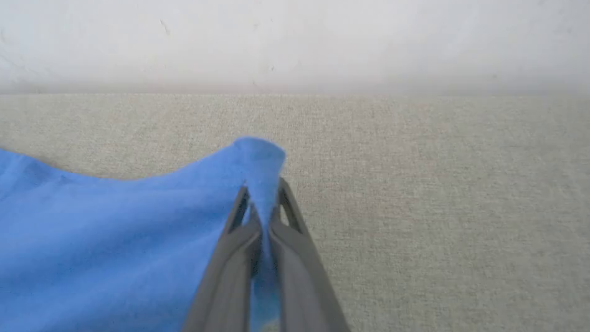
the spot at <12, 101> camera distance = 12 inches
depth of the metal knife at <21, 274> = not in view
distance from camera to the spot at <42, 136> = 10 inches
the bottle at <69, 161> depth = can't see any bottle
white wall pixel = <268, 5>
the blue cloth at <55, 272> observed depth = 7 inches
